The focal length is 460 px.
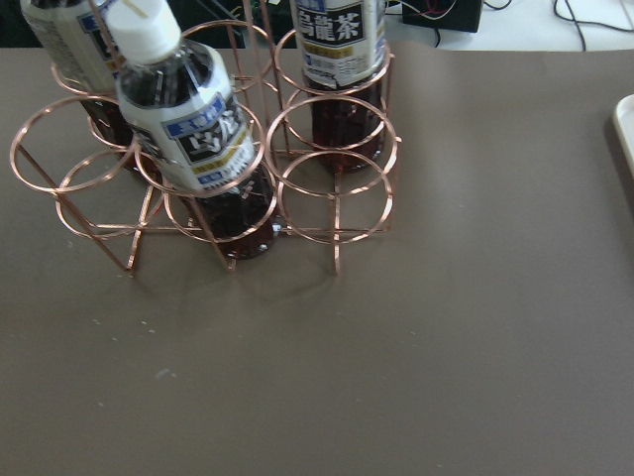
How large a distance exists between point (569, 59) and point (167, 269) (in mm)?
467

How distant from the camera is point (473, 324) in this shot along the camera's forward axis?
0.355 metres

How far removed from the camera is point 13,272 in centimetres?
39.8

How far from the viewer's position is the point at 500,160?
17.00 inches

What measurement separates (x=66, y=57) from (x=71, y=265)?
0.575 feet

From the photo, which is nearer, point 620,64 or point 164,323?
point 164,323

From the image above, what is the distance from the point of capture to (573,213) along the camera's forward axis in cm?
39.9

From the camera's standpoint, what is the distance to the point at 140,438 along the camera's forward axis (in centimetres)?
32.5

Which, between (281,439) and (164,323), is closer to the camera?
(281,439)

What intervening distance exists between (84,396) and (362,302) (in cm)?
22.1

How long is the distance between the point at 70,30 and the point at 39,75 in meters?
0.286

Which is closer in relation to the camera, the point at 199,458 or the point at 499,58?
the point at 199,458

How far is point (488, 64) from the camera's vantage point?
49.6 cm

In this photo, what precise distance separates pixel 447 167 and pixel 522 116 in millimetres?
103

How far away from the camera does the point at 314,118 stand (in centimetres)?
37.8

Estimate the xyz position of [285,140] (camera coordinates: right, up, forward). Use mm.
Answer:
(-31, 97, 444)

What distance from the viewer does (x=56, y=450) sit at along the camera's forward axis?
1.062ft

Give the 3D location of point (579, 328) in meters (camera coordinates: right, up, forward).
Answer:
(0.198, -0.067, 0.349)

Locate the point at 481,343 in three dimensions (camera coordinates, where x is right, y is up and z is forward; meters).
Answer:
(0.124, -0.077, 0.347)

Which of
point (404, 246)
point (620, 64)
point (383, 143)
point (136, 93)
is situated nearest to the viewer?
point (136, 93)

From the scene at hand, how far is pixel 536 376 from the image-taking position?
333mm

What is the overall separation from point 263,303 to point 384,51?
0.701ft

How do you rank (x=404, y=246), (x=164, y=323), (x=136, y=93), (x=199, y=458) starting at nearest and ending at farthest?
(x=136, y=93), (x=199, y=458), (x=164, y=323), (x=404, y=246)
